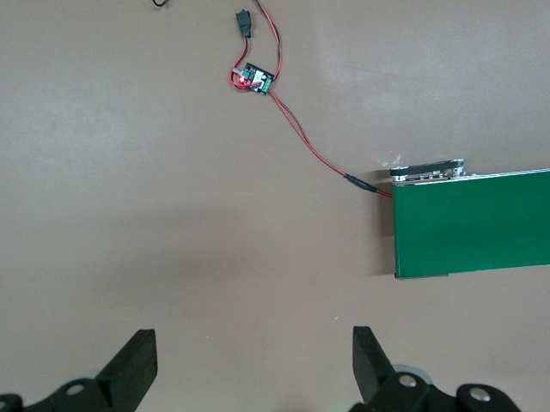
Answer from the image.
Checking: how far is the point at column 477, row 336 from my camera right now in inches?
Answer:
That's 24.3 in.
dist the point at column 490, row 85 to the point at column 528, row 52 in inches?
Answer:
They're about 2.8 in apart.
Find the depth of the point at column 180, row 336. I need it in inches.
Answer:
25.3 in, roughly.
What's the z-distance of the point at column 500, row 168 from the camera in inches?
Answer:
21.9 in.
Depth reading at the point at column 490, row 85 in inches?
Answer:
That's 20.9 in.
